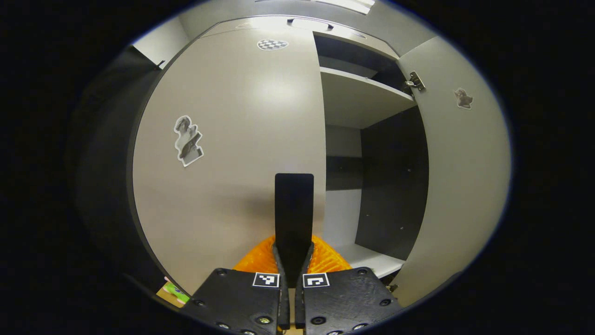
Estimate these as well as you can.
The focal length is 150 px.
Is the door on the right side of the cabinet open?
Yes, the right-hand door is open.
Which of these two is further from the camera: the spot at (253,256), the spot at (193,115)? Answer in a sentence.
From the camera's viewpoint, the farther of the spot at (253,256) and the spot at (193,115) is the spot at (193,115).
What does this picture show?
It shows a wrist or hand-held gripper camera's view of a pale cabinet with its right-hand door open and its shelves visible.
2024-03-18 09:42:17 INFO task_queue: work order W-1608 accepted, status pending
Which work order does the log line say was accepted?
Work order W-1608
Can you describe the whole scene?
A fisheye view shows a light-coloured cabinet with a closed panel on the left and an open door on the right, revealing shelves and a dark inner side wall. A black gripper with orange parts and two square black-and-white markers reaches in from the bottom. A few stickers are on the cabinet's panels, and the edges of the image are black.
